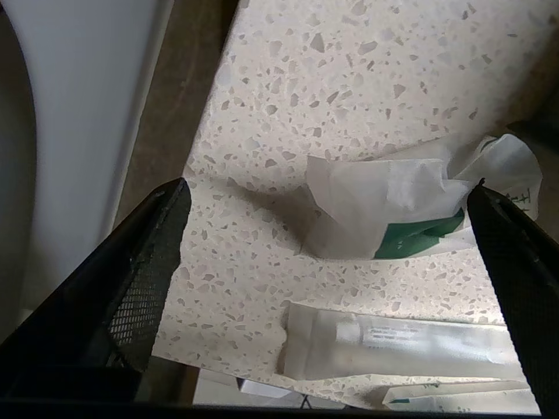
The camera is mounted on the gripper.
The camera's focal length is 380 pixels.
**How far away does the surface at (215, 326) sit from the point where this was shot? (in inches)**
Depth: 6.7 inches.

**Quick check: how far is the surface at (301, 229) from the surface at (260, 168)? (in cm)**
~3.0 centimetres

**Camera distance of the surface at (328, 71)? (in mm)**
I'd estimate 127 millimetres.

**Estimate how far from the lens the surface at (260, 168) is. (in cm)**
Close to 14.0 centimetres.

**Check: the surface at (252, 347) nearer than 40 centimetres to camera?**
Yes.

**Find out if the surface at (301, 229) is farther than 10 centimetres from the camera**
Yes.

